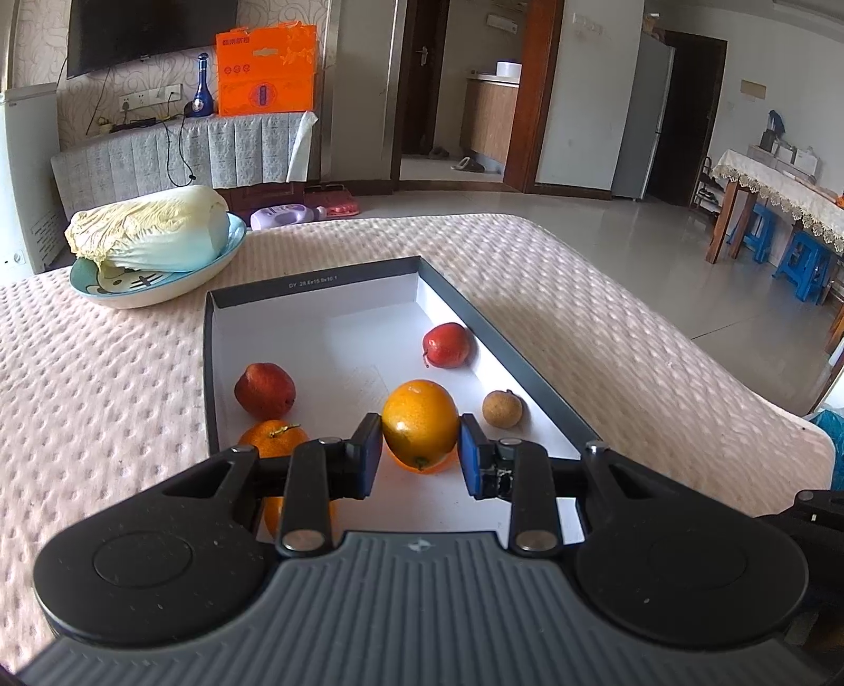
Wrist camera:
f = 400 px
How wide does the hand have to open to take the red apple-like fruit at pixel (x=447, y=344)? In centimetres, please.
3.1cm

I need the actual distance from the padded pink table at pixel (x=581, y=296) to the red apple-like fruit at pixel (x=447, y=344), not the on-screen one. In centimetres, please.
20.0cm

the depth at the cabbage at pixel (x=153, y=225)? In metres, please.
0.293m

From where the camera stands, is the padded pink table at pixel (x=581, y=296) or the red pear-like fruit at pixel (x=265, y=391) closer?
the red pear-like fruit

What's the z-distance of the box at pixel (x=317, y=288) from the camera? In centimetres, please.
29.1cm

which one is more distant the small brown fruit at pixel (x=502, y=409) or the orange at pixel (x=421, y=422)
the small brown fruit

